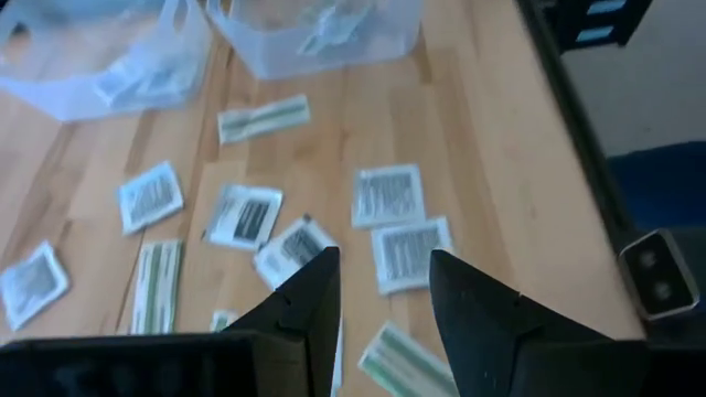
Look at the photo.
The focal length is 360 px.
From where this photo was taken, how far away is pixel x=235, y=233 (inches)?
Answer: The depth is 11.5 inches.
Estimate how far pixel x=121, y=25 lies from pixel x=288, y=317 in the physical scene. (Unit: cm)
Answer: I get 54.2 centimetres.
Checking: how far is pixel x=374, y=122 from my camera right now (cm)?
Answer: Its depth is about 32.4 centimetres.
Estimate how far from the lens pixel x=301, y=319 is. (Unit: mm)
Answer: Around 65 millimetres.
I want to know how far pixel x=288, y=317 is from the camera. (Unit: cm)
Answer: 6.5 centimetres or so.
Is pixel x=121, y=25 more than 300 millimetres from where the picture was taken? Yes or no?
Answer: yes
